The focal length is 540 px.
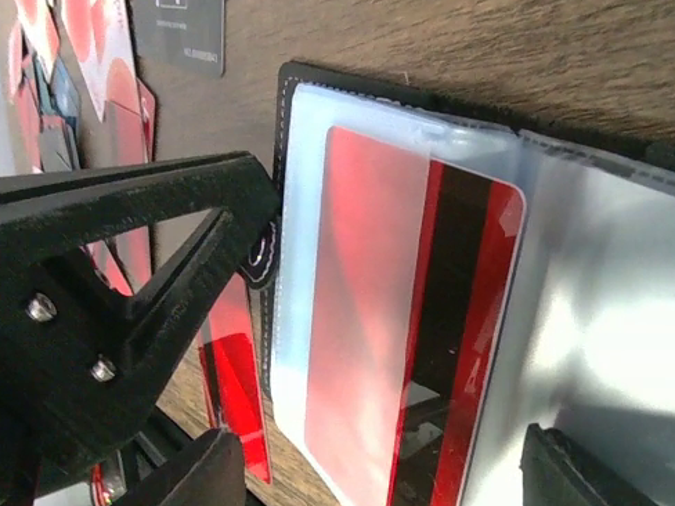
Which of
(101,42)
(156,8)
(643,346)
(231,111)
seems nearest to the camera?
(643,346)

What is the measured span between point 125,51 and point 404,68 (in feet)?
0.59

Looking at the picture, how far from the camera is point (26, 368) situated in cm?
12.3

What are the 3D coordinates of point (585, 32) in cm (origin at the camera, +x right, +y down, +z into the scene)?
(3.8, -3.3, 8.0)

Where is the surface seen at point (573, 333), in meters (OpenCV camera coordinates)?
(0.037, 0.013, 0.083)

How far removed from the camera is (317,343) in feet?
0.46

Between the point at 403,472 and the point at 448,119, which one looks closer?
the point at 448,119

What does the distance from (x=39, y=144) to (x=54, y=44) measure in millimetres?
69

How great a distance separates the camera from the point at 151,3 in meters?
0.22

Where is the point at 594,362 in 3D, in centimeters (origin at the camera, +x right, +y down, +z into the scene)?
(4.0, 1.7, 8.0)

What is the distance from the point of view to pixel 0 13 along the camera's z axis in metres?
0.51

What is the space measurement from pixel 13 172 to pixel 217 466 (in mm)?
686

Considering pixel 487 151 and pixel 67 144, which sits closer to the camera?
pixel 487 151

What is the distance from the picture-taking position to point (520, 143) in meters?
0.09

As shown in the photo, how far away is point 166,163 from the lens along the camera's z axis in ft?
0.50

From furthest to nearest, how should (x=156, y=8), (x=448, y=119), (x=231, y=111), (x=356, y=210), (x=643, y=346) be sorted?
(x=156, y=8)
(x=231, y=111)
(x=356, y=210)
(x=448, y=119)
(x=643, y=346)

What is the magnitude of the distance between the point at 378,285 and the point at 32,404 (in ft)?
0.27

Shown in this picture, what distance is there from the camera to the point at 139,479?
0.36 metres

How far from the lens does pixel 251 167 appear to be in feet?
0.47

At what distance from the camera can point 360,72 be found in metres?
0.12

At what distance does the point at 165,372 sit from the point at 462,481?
8.1cm

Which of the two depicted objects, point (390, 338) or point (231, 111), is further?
point (231, 111)
